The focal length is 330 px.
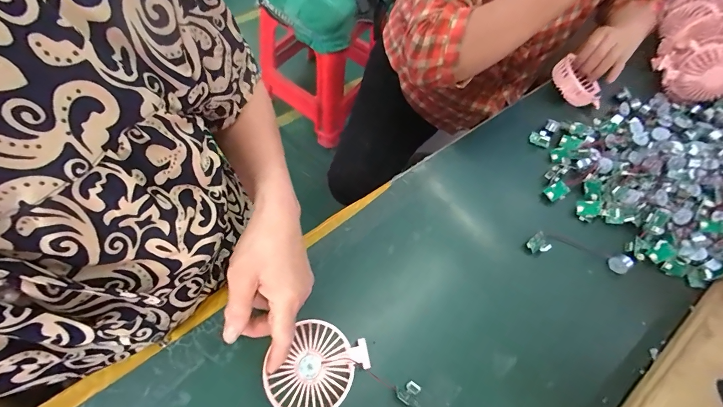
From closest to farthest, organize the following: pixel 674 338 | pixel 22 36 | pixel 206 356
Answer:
pixel 22 36
pixel 206 356
pixel 674 338

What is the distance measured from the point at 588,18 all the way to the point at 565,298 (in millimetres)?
616

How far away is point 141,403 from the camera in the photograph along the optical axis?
0.326 meters

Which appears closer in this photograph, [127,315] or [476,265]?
[127,315]

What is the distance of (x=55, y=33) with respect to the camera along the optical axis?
155 mm

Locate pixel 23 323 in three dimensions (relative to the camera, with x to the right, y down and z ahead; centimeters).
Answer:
(-19.8, 7.0, 19.1)

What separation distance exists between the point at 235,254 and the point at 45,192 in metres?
0.146

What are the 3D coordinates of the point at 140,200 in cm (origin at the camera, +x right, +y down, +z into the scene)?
(-14.4, -0.2, 21.2)

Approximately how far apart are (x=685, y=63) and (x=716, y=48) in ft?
0.129

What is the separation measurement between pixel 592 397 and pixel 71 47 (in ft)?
1.792

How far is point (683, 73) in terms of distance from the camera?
56.3 centimetres

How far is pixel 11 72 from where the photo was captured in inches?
5.83

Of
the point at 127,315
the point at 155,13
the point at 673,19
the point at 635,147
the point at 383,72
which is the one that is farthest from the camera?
the point at 383,72

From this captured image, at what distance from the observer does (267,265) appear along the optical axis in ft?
0.966

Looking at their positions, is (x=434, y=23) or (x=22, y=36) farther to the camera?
(x=434, y=23)

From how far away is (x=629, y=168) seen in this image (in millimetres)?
492

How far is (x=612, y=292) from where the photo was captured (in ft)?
1.411

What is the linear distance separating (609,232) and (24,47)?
24.13 inches

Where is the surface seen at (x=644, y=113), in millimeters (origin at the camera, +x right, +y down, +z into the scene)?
(485, -155, 559)

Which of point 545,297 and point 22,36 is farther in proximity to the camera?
point 545,297

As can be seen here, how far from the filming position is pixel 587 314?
417mm

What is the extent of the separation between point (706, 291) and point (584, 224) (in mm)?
166

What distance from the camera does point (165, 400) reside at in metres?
0.328
